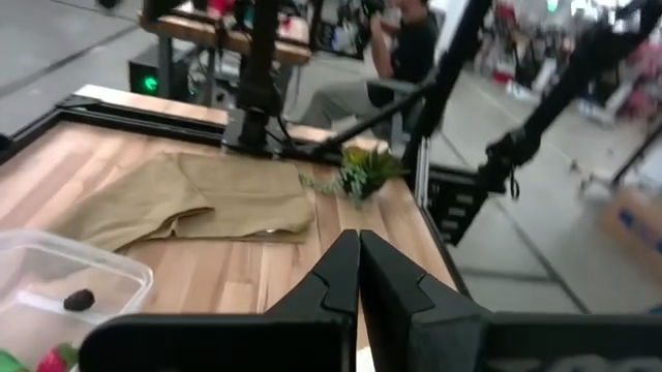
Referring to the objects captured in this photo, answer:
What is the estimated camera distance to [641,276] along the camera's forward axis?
7.866ft

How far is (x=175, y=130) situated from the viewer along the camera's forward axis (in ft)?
2.284

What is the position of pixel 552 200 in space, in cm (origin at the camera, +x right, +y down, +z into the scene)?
(201.0, 10.9, 304.3)

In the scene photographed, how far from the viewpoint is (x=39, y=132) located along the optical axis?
596 millimetres

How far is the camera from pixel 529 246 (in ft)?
7.726

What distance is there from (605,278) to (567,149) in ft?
7.577

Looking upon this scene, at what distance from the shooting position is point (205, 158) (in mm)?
666

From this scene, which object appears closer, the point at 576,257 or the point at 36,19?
the point at 576,257

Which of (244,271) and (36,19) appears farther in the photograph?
(36,19)

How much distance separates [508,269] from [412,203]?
1.719 m

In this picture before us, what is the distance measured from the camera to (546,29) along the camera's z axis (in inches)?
161.72

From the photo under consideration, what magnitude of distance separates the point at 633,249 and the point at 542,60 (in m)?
2.687

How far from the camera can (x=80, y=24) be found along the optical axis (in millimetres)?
3437

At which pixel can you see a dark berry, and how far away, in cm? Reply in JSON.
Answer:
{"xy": [77, 300], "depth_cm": 36.1}

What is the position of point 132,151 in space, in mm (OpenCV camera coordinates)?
(-379, -71, 630)

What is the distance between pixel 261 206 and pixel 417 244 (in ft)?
0.956

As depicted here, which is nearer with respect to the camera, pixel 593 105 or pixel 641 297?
pixel 641 297

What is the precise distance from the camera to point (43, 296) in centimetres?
37.1
